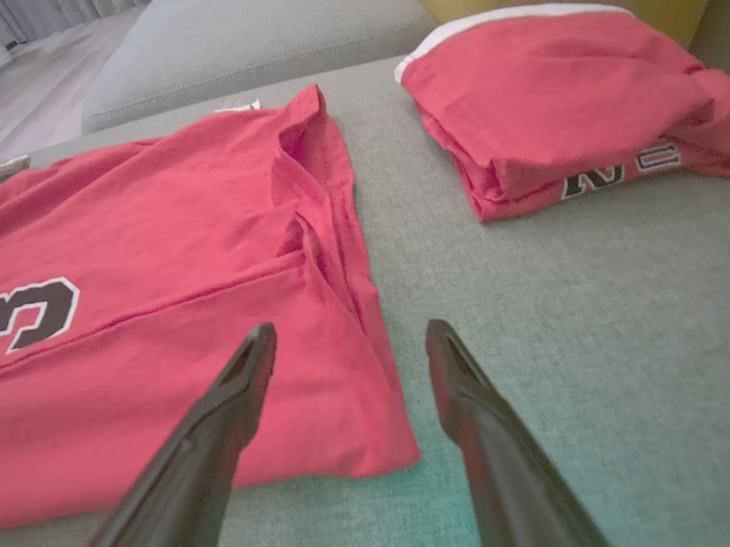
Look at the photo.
[INFO] the surface at (687,289) distance from lens (millimeters): 151
[INFO] deeper of the surface at (479,104) and the surface at (296,516): surface at (479,104)
[INFO] sensor-to-surface at (674,455) distance (millimeters): 114
